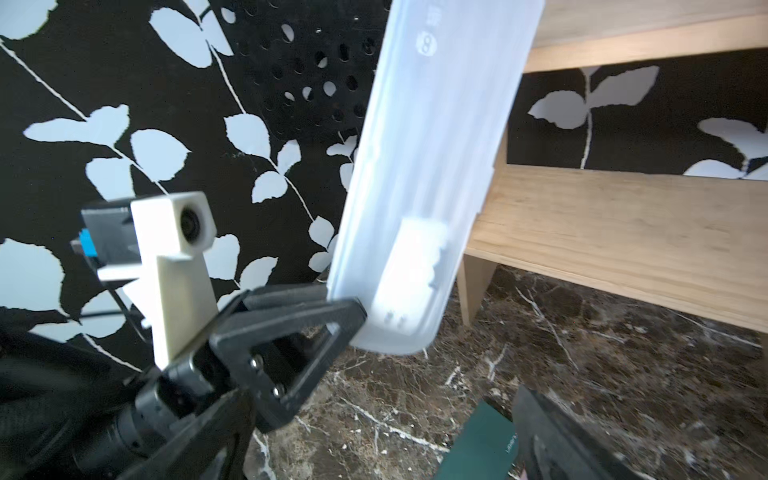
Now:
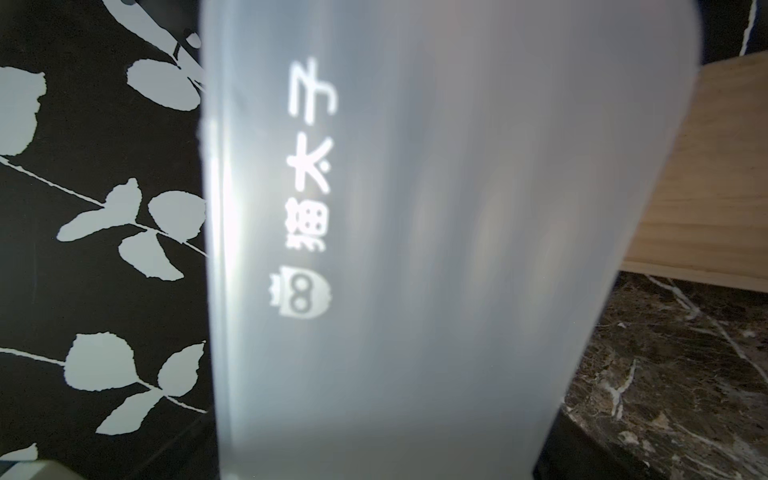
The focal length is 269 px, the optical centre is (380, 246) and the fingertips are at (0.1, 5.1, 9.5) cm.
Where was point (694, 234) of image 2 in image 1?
[543, 248]
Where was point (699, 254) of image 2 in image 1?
[544, 258]
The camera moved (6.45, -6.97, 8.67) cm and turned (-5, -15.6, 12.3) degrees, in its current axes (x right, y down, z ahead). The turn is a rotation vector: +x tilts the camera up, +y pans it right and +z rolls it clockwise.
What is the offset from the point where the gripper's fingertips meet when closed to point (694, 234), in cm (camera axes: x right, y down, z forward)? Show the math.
Same point in image 1: (543, 248)
Lens distortion: small
With the camera's turn undone = (543, 248) rotated by (5, 15.6, -12.3) degrees = (661, 169)
Parallax in y = 169 - 234 = -65 px
Pixels from centre = 169 - 246 = -77 px
Depth = (focal length × move down - pixels from centre × move ahead) / parallax = (269 × (-6.97) - (-77) × 8.67) / (-65) = (-1874.93 - (-667.59)) / (-65) = -1207.34 / (-65) = 18.6 cm
Right of the camera = (x - centre x) × depth / focal length = (694 - 380) × 18.6 / 269 = 21.7 cm
Down from the camera = (y - centre y) × depth / focal length = (234 - 246) × 18.6 / 269 = -0.8 cm
From the fingertips = (right, down, depth) - fingertips = (21.7, -0.8, 18.6) - (0.1, 5.1, 9.5) = (21.6, -5.9, 9.1) cm
Between the fingers? no
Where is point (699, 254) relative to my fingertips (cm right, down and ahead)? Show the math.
Same point in image 1: (544, 258)
Lens distortion: small
With the camera's turn undone = (544, 258) rotated by (5, 15.6, -12.3) degrees = (665, 181)
Parallax in y = 181 - 254 = -73 px
Pixels from centre = 181 - 246 = -65 px
Depth = (focal length × move down - pixels from centre × move ahead) / parallax = (269 × (-6.97) - (-65) × 8.67) / (-73) = (-1874.93 - (-563.55)) / (-73) = -1311.38 / (-73) = 18.0 cm
Right of the camera ≈ 21.4 cm
Down from the camera ≈ 0.4 cm
From the fingertips = (right, down, depth) - fingertips = (21.4, 0.4, 18.0) - (0.1, 5.1, 9.5) = (21.3, -4.7, 8.5) cm
Between the fingers? no
